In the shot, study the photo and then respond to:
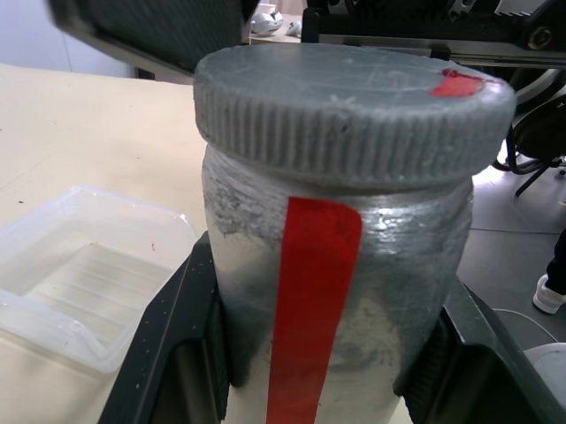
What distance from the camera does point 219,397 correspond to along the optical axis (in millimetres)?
67

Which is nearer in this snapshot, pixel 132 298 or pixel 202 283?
pixel 202 283

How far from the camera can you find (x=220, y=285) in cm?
6.3

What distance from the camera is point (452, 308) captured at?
6.3 cm

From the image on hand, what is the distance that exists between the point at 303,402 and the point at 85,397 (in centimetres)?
18.9

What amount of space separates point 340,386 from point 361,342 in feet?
0.037

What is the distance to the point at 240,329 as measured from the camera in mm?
63

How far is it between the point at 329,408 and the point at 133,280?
24.0 centimetres

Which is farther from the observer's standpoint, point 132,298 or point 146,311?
point 132,298

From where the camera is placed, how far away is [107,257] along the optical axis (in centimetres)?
28.7

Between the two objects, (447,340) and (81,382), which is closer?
(447,340)

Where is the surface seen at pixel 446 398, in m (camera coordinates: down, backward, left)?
(0.034, -0.062, -0.029)

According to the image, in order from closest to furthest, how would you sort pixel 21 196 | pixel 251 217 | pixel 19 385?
pixel 251 217 < pixel 19 385 < pixel 21 196

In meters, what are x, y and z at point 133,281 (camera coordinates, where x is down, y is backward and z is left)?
(0.053, -0.269, 0.116)

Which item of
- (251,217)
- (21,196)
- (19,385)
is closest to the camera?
(251,217)

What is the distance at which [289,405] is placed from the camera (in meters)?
0.065

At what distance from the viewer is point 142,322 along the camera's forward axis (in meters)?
0.061

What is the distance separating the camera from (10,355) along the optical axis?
8.29 inches

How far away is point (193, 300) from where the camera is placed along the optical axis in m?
0.063

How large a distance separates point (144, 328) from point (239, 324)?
0.016 metres

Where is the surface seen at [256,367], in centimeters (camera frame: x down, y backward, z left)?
(2.8, -6.4, 0.5)

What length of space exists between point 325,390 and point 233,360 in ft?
0.060

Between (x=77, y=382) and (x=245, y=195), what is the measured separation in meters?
0.213
